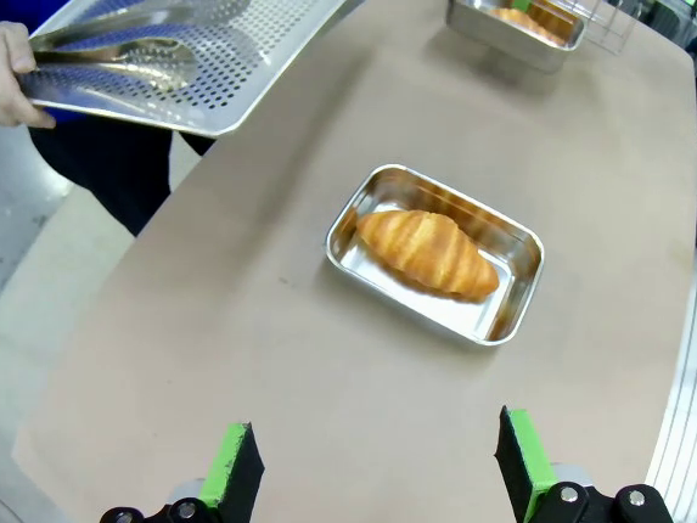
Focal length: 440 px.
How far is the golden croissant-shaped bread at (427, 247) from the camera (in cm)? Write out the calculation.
Physical size: about 13.4 cm
Opposite edges: (377, 213), (491, 291)
Size in the image = sqrt((491 - 377)^2 + (291 - 213)^2) = 138 px
Distance = focal length * physical size / size in the image = 440 * 13.4 / 138 = 42.7 cm
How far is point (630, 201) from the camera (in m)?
0.497
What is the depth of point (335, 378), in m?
0.393
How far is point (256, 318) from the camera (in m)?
0.408
